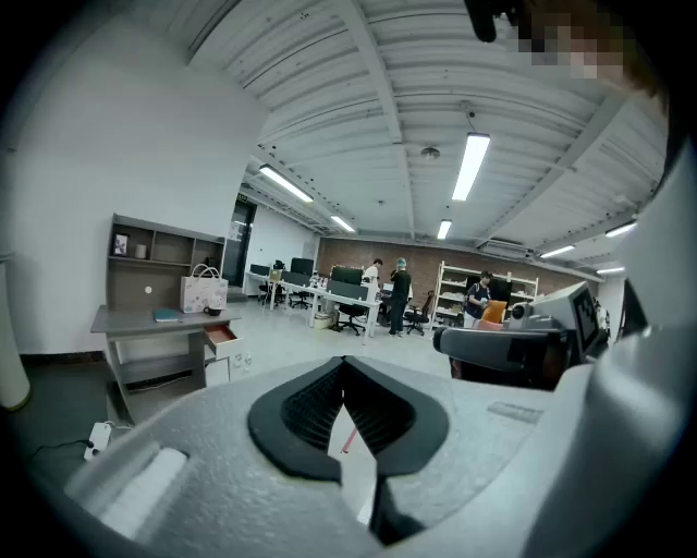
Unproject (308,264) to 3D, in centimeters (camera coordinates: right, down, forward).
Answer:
(-79.8, -25.4, 338.4)

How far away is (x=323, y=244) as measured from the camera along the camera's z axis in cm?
589.3

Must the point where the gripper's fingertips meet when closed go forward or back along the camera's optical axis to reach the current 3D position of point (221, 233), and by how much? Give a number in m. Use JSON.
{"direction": "forward", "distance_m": 1.147}

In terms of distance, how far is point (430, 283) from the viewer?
4.801 metres

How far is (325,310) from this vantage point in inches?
131.72

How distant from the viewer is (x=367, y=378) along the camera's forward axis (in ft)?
0.251

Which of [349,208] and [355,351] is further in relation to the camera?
[349,208]

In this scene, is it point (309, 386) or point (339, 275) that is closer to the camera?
point (309, 386)

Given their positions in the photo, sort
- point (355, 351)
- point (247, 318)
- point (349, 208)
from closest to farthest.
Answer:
1. point (355, 351)
2. point (247, 318)
3. point (349, 208)

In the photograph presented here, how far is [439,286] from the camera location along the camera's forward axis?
4217 mm

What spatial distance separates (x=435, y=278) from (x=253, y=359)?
5046mm

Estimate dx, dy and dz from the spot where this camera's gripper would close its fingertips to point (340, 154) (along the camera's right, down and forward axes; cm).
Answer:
(-9.9, -179.5, 190.8)

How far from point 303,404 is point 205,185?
170.5 centimetres

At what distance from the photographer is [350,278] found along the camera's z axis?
2.945m

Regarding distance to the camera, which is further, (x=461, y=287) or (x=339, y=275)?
(x=461, y=287)

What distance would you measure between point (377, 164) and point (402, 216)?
2.054m

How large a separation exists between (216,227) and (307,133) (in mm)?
1631

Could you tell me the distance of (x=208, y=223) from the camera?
44.26 inches

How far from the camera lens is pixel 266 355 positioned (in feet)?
6.087

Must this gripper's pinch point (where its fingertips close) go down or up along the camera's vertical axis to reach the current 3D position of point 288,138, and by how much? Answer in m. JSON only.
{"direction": "up", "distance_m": 1.954}

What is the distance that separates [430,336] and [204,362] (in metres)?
4.122

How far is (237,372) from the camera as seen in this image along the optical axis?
4.532 ft

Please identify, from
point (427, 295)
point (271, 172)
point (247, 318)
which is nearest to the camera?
point (271, 172)

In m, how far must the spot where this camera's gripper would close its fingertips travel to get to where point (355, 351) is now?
2.630

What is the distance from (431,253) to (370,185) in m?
3.216

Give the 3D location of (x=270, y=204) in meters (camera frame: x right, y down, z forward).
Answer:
(-2.086, -1.979, 4.055)

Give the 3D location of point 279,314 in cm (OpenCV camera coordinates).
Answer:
(-154.8, 87.7, 356.1)
